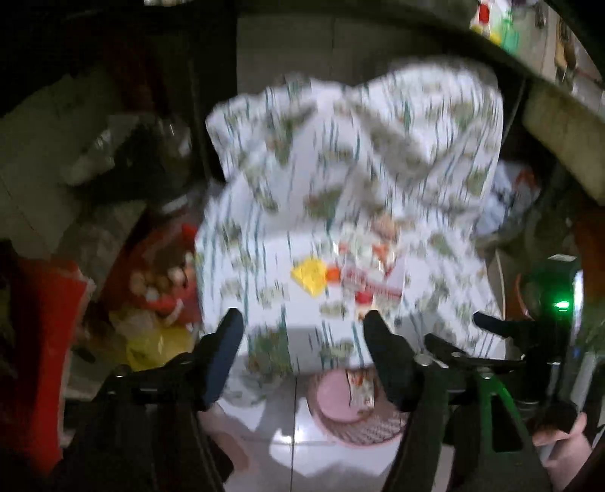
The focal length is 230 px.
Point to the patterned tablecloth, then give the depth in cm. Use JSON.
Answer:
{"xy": [265, 265], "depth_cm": 39.9}

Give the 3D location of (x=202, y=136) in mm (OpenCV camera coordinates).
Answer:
(-236, -277, 470)

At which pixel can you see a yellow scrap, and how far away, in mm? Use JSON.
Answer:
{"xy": [308, 274], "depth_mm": 387}

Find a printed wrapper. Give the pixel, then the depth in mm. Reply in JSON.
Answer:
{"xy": [361, 390], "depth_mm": 550}

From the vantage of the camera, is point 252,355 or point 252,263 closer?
point 252,355

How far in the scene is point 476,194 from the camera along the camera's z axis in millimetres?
440

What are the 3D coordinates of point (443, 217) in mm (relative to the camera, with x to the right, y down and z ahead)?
(351, -87, 492)

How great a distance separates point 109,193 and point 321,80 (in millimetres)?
710

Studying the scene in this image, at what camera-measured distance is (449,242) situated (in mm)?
462

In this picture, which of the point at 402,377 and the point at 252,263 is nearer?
the point at 402,377

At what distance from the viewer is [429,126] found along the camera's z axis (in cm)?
33.7

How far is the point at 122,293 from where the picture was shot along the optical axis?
0.424 metres

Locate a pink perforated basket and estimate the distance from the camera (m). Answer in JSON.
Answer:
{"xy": [356, 428], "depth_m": 0.444}

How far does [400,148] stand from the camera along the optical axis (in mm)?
342

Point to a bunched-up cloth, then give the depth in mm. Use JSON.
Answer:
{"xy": [378, 125], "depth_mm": 305}

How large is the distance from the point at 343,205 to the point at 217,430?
1.951ft

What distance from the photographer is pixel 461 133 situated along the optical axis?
326mm

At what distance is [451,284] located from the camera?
1.282 feet

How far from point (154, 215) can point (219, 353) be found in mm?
582

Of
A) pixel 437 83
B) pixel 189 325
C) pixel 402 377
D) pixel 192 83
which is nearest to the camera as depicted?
pixel 402 377

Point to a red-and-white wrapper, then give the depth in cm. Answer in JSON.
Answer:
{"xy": [373, 284], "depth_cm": 38.3}

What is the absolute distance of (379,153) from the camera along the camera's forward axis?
0.372m

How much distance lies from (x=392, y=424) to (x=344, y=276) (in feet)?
1.159
